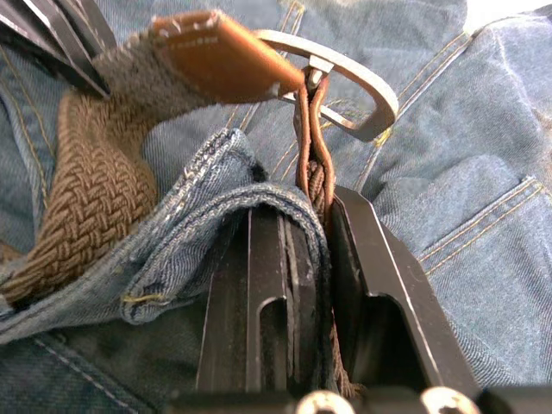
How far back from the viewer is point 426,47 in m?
0.239

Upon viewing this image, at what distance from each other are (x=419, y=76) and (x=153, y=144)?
17.9 centimetres

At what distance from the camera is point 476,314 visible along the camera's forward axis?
0.168 m

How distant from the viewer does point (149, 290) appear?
2.99 inches

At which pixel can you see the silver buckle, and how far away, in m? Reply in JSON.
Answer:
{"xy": [350, 75], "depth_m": 0.085}

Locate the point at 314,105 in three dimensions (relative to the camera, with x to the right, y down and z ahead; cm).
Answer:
(0.9, -2.4, 8.4)

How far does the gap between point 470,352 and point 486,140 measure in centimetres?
14.3

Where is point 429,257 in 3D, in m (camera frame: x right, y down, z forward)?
(0.077, 0.028, 0.171)

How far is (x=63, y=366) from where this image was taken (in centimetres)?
10.6

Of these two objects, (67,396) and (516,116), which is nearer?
(67,396)

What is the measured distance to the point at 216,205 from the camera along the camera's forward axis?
71 millimetres

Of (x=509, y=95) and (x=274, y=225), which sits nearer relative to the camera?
(x=274, y=225)

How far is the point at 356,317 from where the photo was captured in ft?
0.201

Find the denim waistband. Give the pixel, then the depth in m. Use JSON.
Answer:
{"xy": [208, 185], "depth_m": 0.072}

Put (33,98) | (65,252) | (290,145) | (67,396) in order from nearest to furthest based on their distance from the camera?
(65,252)
(67,396)
(33,98)
(290,145)

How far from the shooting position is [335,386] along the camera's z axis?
0.067 meters

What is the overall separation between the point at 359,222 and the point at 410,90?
0.184 metres

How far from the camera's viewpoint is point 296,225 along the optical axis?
7.2cm

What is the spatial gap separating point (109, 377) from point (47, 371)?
0.061 ft
